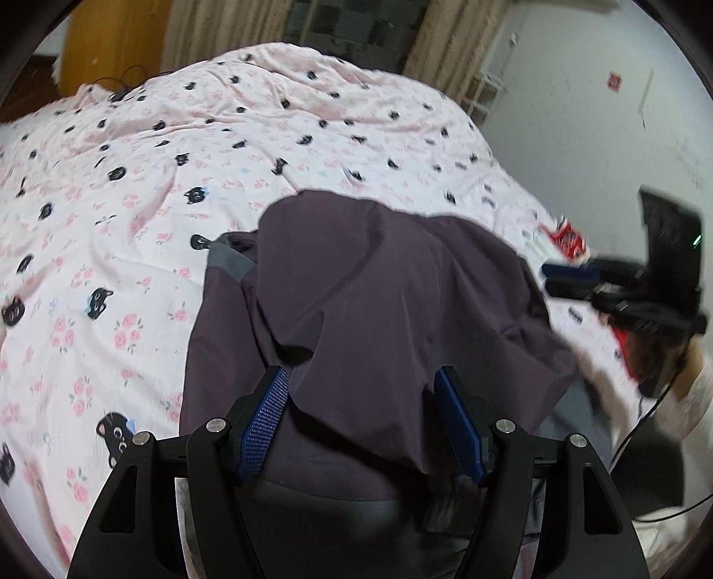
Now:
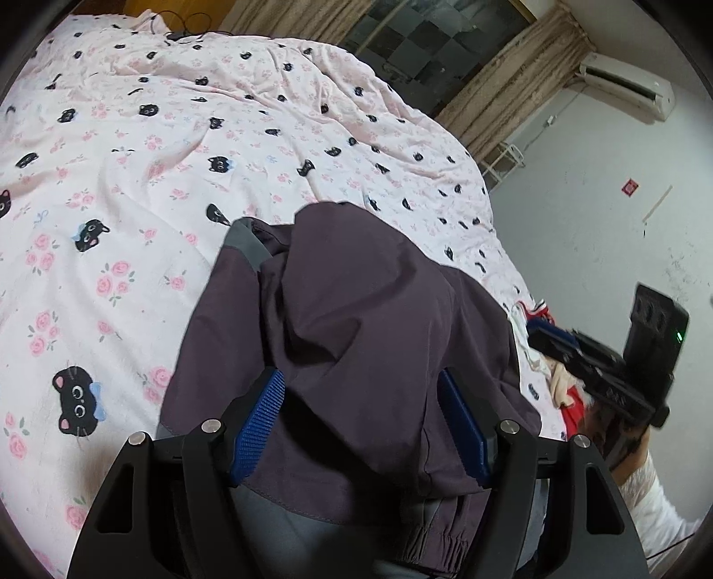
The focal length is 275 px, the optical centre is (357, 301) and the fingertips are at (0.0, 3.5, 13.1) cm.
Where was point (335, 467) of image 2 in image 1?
[344, 452]
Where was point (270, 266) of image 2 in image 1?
[249, 279]
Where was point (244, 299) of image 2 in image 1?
[233, 310]
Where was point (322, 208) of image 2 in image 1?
[283, 206]
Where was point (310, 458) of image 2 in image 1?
[321, 445]
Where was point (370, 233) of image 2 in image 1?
[334, 214]
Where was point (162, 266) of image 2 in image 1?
[164, 305]
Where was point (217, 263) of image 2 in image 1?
[205, 286]
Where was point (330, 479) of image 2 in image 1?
[344, 462]
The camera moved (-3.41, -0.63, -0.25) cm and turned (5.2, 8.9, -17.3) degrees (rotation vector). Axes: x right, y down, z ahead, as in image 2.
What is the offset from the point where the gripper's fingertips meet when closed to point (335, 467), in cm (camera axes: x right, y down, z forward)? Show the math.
Match in image 1: (344, 452)
Lens distortion: noticeable, but triangulation still works here
Without the rotation = (344, 452) rotated by (-5.2, -8.9, 17.3) degrees = (246, 473)
Shift in x = 246 - 335 = -89 px
Pixels from centre = 246 - 357 = -111 px
Depth = (focal length * move right - pixels from centre * move ahead) / shift = (275 * (-3.41) - (-111) * (-0.25)) / (-89) = (-937.75 - 27.75) / (-89) = -965.5 / (-89) = 10.8 cm
Right of the camera: about -1.0 cm
Down from the camera: about 7.5 cm
Offset = (right, down, depth) - fingertips = (-1.0, 7.5, 10.8) - (0.0, 3.5, 13.1) = (-1.0, 4.0, -2.3) cm
If I closed now, would that point be between the fingertips? no
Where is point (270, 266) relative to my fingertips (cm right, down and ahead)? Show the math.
Match in image 1: (249, 279)
Lens distortion: small
Without the rotation = (249, 279) rotated by (-5.2, -8.9, 17.3) degrees = (207, 263)
Shift in x = 207 - 270 = -63 px
Pixels from centre = 207 - 357 = -150 px
Depth = (focal length * move right - pixels from centre * move ahead) / shift = (275 * (-3.41) - (-150) * (-0.25)) / (-63) = (-937.75 - 37.5) / (-63) = -975.25 / (-63) = 15.5 cm
Right of the camera: about -5.1 cm
Down from the camera: about -2.1 cm
Offset = (right, down, depth) - fingertips = (-5.1, -2.1, 15.5) - (0.0, 3.5, 13.1) = (-5.1, -5.6, 2.4) cm
If I closed now, would that point be between the fingertips? no
